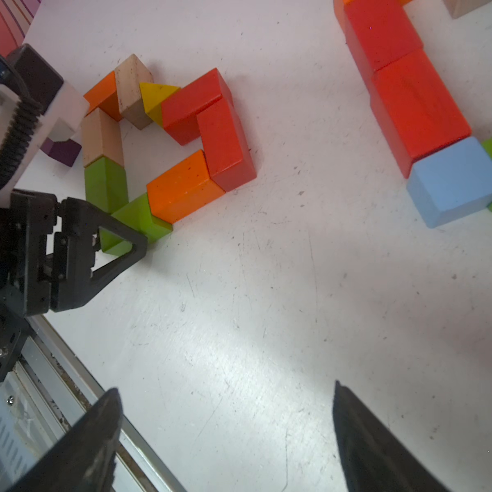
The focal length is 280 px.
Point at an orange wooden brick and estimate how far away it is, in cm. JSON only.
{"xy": [183, 188], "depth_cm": 22.8}
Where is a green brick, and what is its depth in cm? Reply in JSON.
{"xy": [134, 216], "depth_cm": 24.7}
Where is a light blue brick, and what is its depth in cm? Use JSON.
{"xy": [454, 183], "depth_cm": 14.3}
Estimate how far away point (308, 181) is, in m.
0.210
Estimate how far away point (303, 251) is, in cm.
20.1
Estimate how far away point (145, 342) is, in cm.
24.4
